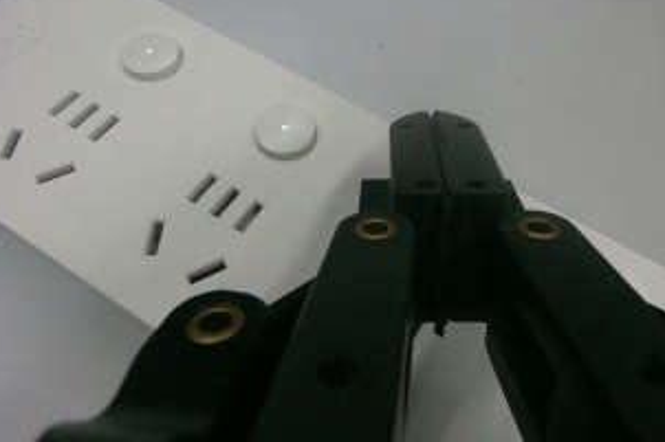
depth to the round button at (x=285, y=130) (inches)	4.4
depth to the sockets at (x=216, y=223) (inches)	4.0
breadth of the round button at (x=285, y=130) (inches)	0.6
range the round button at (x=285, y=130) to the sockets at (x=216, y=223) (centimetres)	2.6
